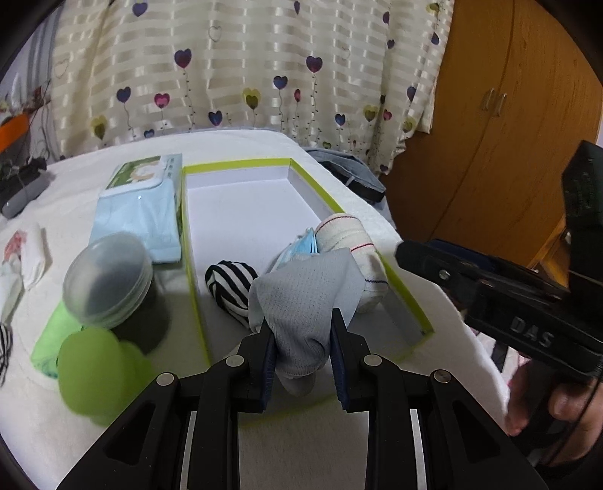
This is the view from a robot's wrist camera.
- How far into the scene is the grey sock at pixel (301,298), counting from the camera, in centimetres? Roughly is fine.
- 11 cm
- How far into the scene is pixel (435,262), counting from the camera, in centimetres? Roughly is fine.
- 11 cm
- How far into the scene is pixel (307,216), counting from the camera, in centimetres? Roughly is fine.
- 27 cm
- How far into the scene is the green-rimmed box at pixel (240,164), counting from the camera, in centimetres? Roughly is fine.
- 28 cm
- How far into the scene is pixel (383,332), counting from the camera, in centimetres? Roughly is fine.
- 18 cm
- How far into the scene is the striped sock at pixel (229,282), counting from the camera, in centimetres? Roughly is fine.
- 15 cm
